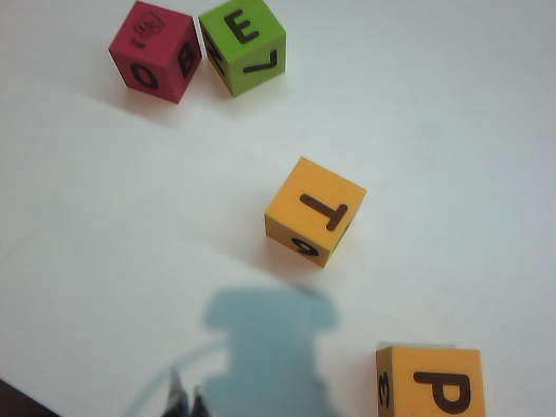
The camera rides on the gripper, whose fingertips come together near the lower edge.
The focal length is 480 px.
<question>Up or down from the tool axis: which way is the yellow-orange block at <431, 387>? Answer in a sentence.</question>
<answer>Go down.</answer>
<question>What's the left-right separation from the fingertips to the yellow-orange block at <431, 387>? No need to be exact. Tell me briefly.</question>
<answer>Approximately 5 inches to the right.</answer>
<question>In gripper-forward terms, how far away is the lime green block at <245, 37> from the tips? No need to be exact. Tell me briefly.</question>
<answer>13 inches in the pointing direction.</answer>
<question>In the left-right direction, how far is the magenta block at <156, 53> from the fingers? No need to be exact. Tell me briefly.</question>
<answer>Best guess: 2 inches to the left.</answer>
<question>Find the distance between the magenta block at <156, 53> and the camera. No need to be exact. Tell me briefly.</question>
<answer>Roughly 15 inches from the viewpoint.</answer>
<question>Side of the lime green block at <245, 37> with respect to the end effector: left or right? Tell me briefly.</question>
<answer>Going by the photo, right.</answer>
